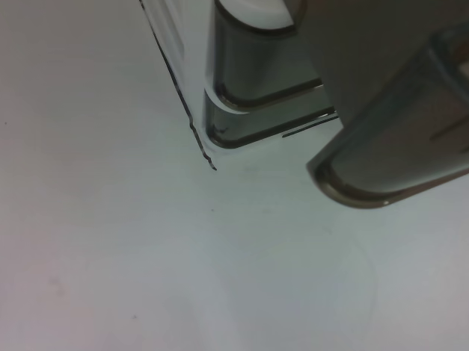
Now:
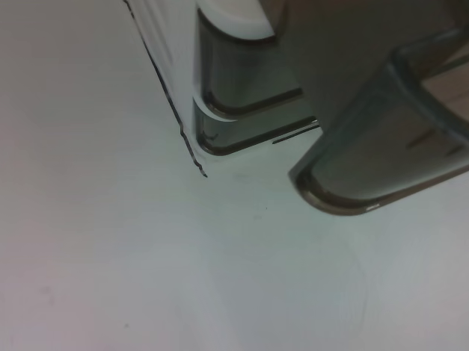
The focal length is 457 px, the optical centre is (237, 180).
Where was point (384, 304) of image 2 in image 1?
[394, 300]
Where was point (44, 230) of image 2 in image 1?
[53, 222]
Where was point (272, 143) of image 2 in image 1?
[282, 136]
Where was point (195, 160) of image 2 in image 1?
[204, 153]
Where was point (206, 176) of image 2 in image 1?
[215, 169]
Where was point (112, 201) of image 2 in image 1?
[121, 193]
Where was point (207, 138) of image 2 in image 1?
[217, 131]
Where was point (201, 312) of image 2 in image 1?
[209, 306]
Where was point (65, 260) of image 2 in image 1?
[73, 252]
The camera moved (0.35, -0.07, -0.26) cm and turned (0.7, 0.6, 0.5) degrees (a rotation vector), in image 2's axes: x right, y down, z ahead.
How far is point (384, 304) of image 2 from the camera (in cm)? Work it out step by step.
Same point in image 1: (394, 300)
Lens distortion: small
Without the rotation = (394, 300) rotated by (-0.7, -0.6, -0.5) degrees = (390, 304)
Disparity in x = 390 - 384 = 6 px, too small to triangulate
Estimated depth ≈ 33.8 cm
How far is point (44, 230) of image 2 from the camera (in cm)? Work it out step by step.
Same point in image 1: (53, 222)
Lens distortion: small
Without the rotation = (53, 222) rotated by (-0.7, -0.6, -0.5) degrees = (48, 229)
Disparity in x = 48 - 44 = 4 px, too small to triangulate
Estimated depth ≈ 34.9 cm
